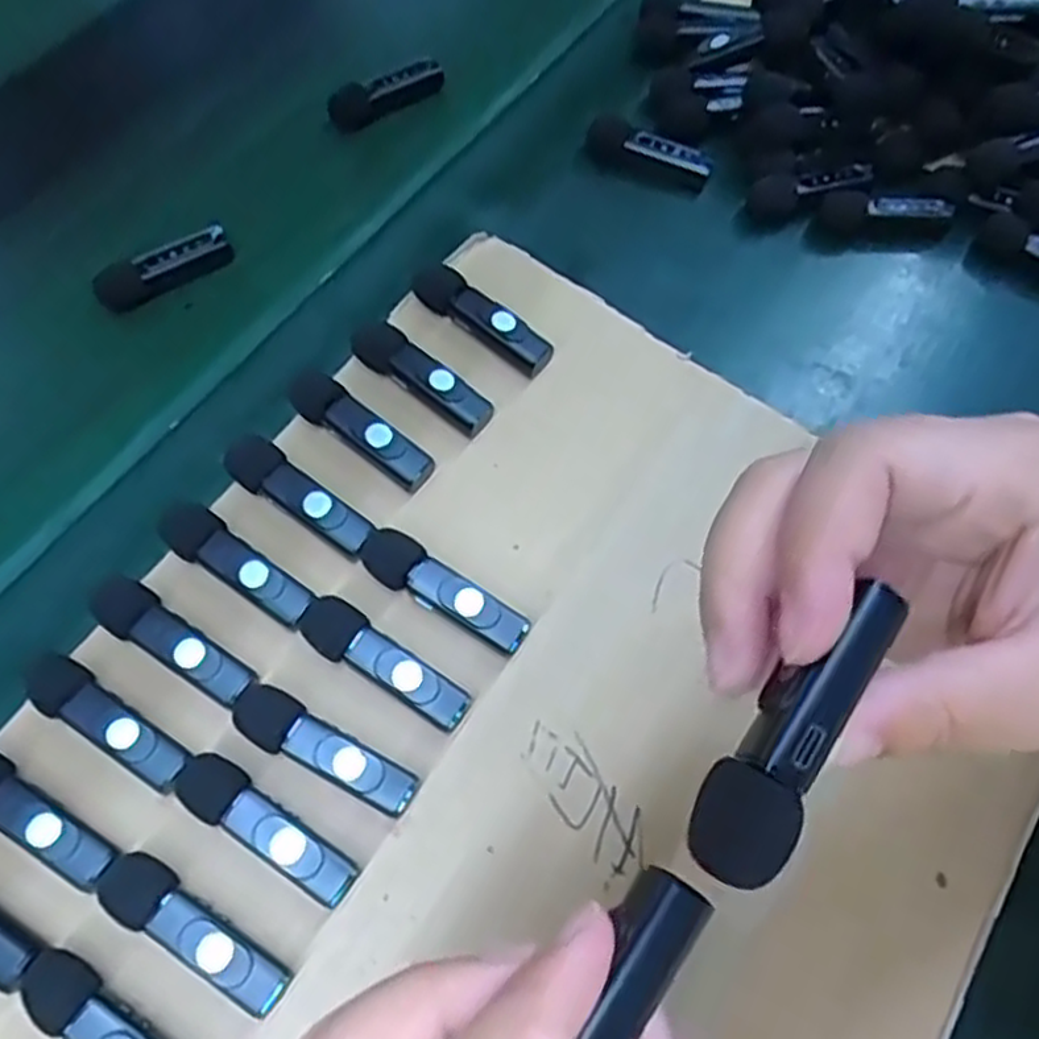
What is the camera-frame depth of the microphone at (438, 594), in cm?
32.2
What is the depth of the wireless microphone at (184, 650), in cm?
30.8
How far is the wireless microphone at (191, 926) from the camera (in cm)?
27.2
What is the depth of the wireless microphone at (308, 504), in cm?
33.5
